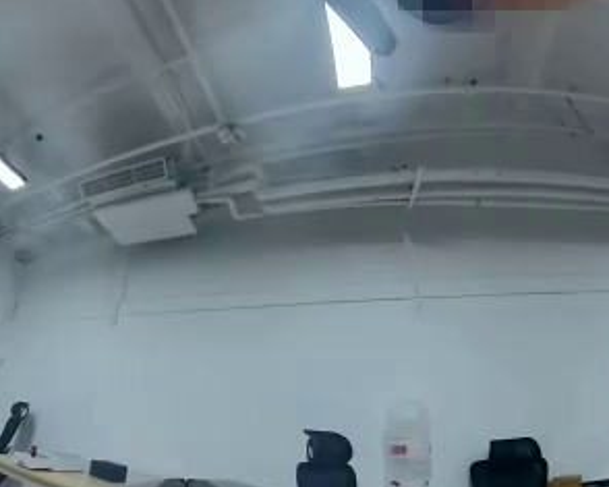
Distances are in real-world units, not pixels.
The segment joining point (214,79) and point (92,177) has a length of 1.4 m.
The distance from the camera to point (92,177) comes out to 2.5 m.
Of point (315,260) and point (164,374), the more distant from the viewpoint is point (315,260).
Point (467,251) sits 2.7 m from the camera.
